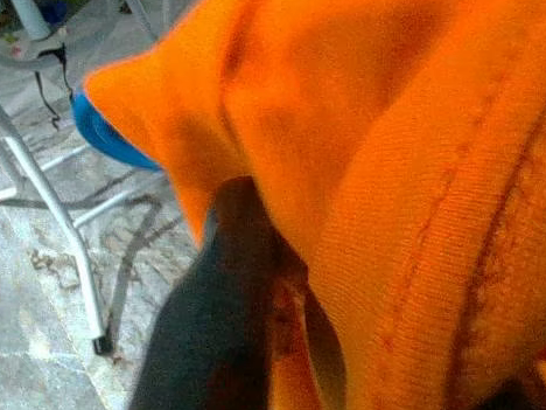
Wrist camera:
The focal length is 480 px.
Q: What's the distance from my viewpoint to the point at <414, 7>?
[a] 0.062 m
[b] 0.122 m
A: a
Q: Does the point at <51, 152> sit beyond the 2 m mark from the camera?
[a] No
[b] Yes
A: a
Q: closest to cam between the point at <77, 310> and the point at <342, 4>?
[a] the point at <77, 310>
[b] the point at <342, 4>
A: b
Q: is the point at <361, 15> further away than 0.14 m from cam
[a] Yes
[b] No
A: b
